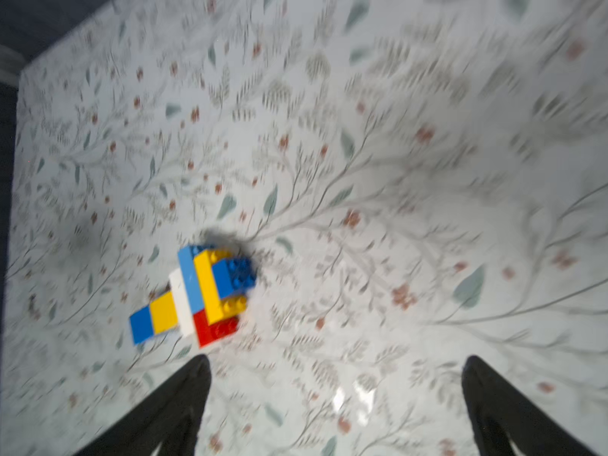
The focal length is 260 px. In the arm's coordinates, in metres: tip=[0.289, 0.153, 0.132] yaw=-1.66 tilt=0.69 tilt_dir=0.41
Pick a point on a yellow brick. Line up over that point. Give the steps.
Yellow brick: pixel (163, 314)
Spot straight below the gripper: (397, 309)
Error right in the image ≈ -0.239 m
Error up in the image ≈ -0.016 m
Image right, in the arm's axes = (cos(yaw), sin(yaw)) = (cos(-1.66), sin(-1.66)) = (-0.089, -0.996)
Image up, in the arm's axes = (-sin(yaw), cos(yaw)) = (0.996, -0.089)
Move = error right * image right + error up * image up = -0.239 * (-0.089, -0.996) + (-0.016) * (0.996, -0.089) = (0.005, 0.239) m
Target = tip + move = (0.289, 0.153) + (0.005, 0.239) = (0.294, 0.392) m
Distance to move = sqrt(0.005^2 + 0.239^2) = 0.239 m
Lined up before the move (within 0.02 m)? 0.239 >= 0.02, so no
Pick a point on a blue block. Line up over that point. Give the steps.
Blue block: pixel (141, 320)
Spot straight below the gripper: (397, 309)
Error right in the image ≈ -0.278 m
Error up in the image ≈ -0.026 m
Image right, in the arm's axes = (cos(yaw), sin(yaw)) = (cos(-1.66), sin(-1.66)) = (-0.089, -0.996)
Image up, in the arm's axes = (-sin(yaw), cos(yaw)) = (0.996, -0.089)
Move = error right * image right + error up * image up = -0.278 * (-0.089, -0.996) + (-0.026) * (0.996, -0.089) = (-0.001, 0.279) m
Target = tip + move = (0.289, 0.153) + (-0.001, 0.279) = (0.288, 0.432) m
Distance to move = sqrt((-0.001)^2 + 0.279^2) = 0.279 m
Lined up before the move (within 0.02 m)? 0.279 >= 0.02, so no
